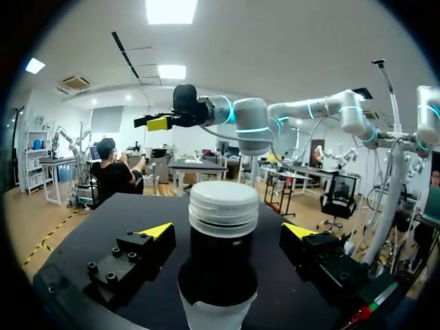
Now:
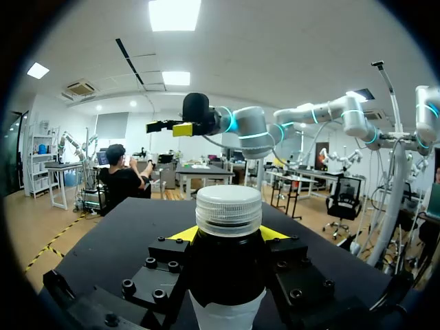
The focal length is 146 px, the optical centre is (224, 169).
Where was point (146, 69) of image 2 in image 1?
[142, 62]
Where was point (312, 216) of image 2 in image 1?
[306, 213]
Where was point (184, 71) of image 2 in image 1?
[180, 64]
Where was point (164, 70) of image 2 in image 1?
[160, 63]
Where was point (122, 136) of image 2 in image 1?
[117, 130]
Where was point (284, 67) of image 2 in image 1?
[282, 63]
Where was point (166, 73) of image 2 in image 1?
[162, 66]
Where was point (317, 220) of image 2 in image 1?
[311, 217]
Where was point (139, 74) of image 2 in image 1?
[135, 68]
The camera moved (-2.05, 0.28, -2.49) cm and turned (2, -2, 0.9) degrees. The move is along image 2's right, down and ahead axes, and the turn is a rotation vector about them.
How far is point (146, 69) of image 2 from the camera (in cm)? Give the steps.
In image 1: (142, 62)
Lens distortion: too large to triangulate
Depth by eye ≈ 166.5 cm
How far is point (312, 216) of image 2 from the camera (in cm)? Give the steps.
In image 1: (306, 213)
Lens distortion: too large to triangulate
Depth by eye ≈ 254.3 cm
